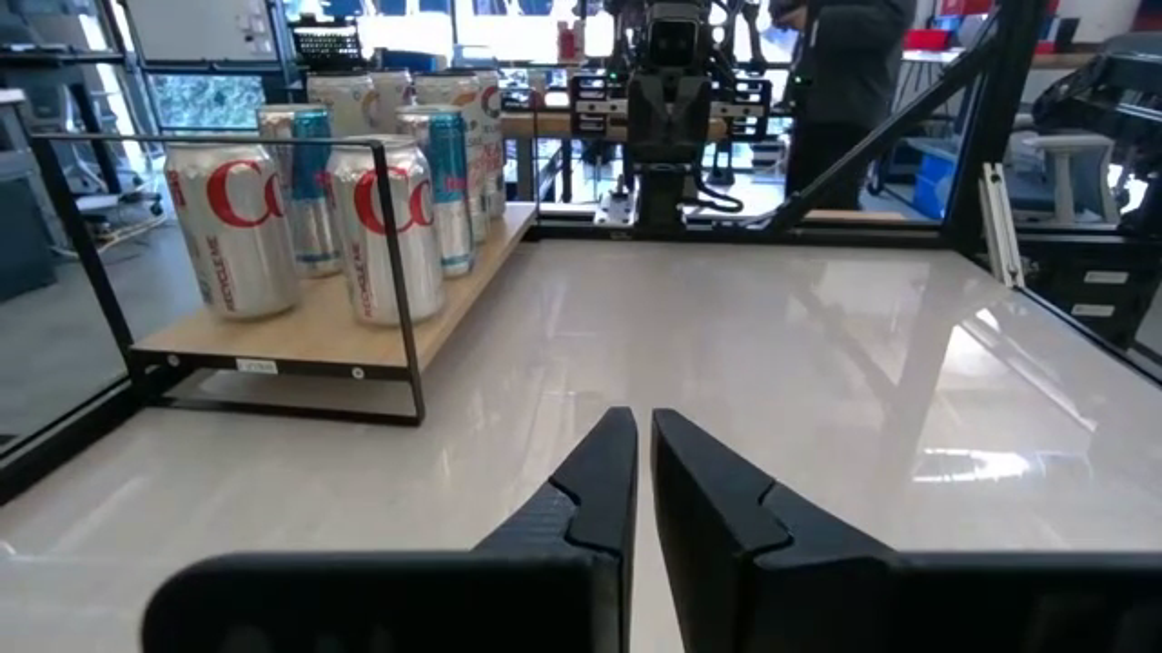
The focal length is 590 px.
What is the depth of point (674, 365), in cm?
47.7
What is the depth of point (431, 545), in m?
0.299
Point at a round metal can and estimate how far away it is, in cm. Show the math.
Location: (429, 124)
Edges: (429, 107), (443, 273)
Apparent size = √((443 - 429)² + (273 - 107)²) = 167 px
Actual size ≈ 13.1 cm
Distance = focal length · actual size / apparent size = 590 · 13.1 / 167 = 46.3 cm
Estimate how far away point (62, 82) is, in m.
3.094
